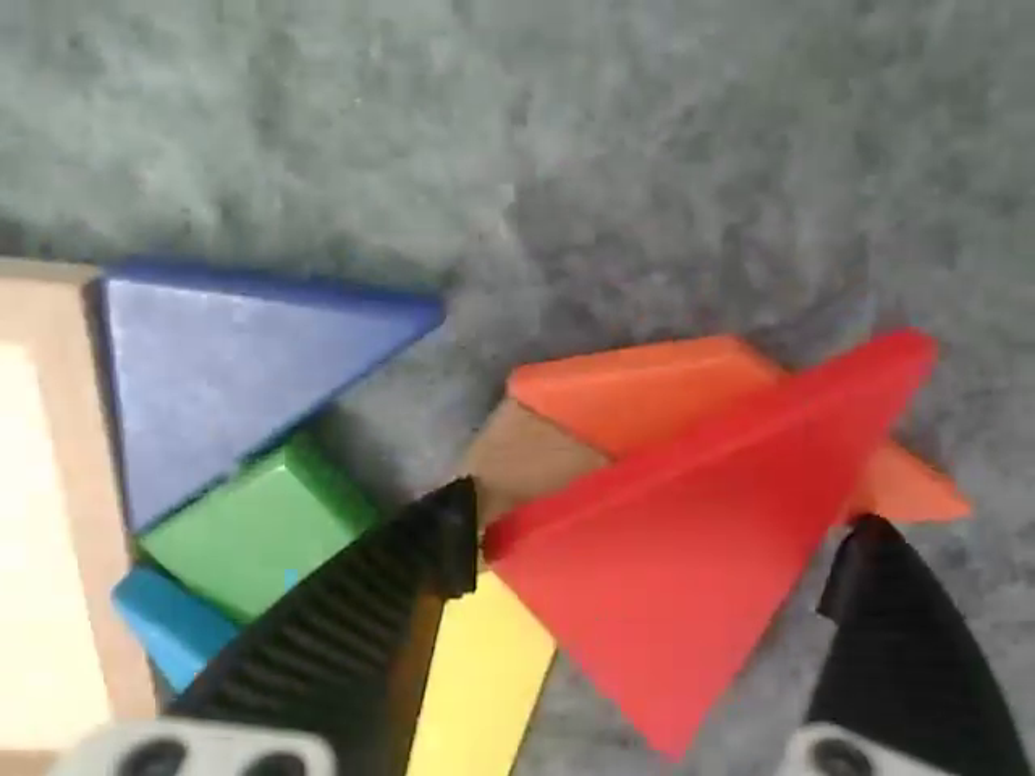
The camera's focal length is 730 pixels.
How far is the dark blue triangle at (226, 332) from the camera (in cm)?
10.8
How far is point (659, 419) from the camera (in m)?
0.11
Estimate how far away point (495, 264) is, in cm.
11.0
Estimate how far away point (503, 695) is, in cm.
14.2
